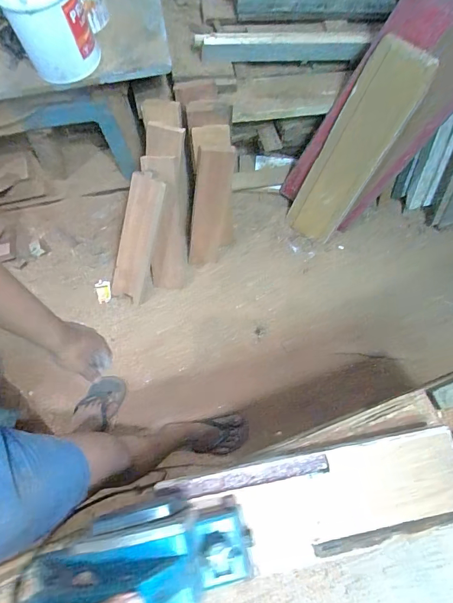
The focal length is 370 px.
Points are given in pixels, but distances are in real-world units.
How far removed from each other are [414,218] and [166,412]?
3.703 ft

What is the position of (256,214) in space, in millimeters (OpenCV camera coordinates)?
(114, -332, 1421)

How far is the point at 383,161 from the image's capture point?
3.952ft

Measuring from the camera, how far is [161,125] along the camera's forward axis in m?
1.09

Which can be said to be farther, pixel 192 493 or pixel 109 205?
pixel 109 205

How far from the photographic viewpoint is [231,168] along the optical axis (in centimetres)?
112.4

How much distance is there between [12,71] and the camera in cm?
101.5

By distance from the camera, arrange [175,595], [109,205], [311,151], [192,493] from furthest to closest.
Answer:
1. [109,205]
2. [311,151]
3. [192,493]
4. [175,595]

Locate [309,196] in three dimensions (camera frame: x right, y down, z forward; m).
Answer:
(0.295, -0.373, 1.325)

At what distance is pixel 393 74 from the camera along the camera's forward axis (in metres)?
1.02

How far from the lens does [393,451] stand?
1.854ft

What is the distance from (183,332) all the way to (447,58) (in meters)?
1.08

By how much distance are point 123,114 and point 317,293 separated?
0.86 m

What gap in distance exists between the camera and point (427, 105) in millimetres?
1041

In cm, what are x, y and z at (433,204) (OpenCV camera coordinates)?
(74.4, -34.8, 134.7)

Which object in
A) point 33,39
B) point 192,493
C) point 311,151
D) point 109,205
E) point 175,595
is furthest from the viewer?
point 109,205

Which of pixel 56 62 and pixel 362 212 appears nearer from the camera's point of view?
pixel 56 62

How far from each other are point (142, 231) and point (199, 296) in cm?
29.6

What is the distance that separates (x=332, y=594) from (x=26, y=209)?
144.3 centimetres

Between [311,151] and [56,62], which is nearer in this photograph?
[56,62]

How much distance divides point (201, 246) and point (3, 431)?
0.91m

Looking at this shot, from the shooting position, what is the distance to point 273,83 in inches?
45.43

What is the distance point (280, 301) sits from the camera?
134.9cm
